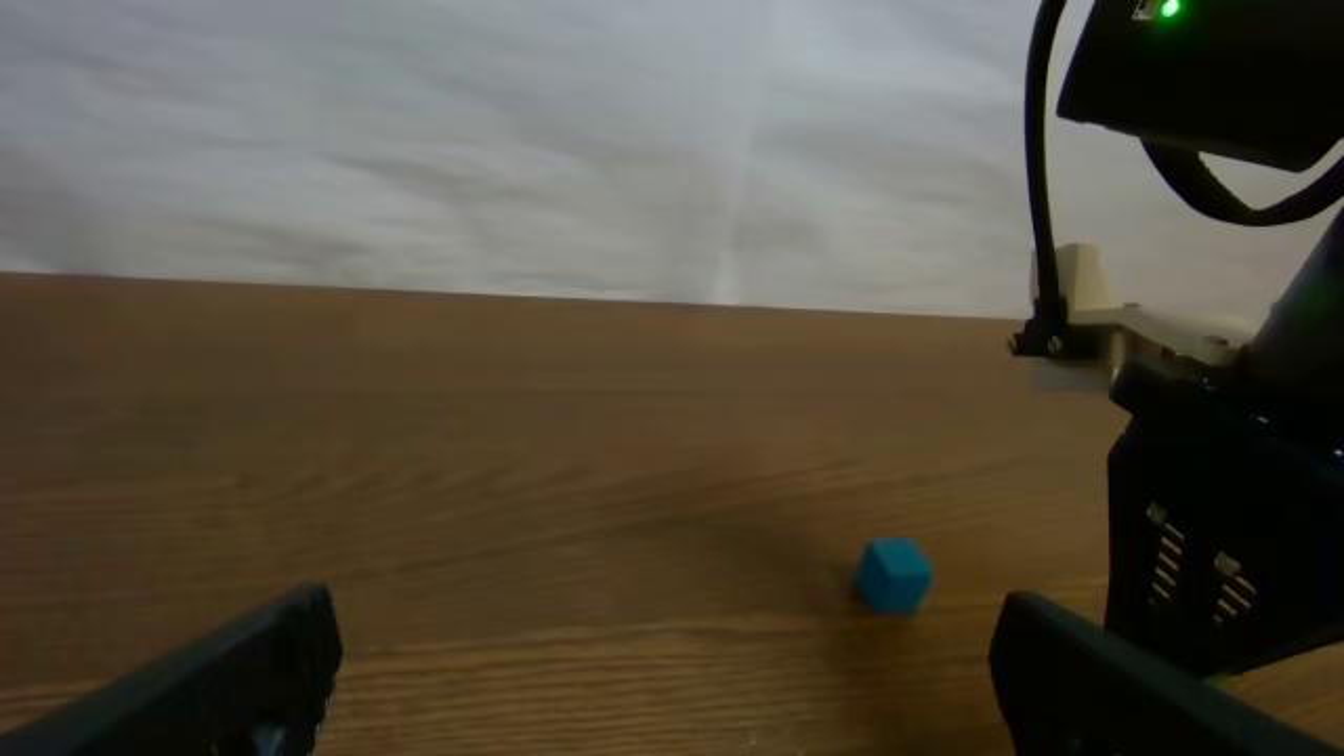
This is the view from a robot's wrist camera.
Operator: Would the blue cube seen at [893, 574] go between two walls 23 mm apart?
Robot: No.
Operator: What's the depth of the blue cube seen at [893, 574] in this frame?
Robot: About 34.5 cm.
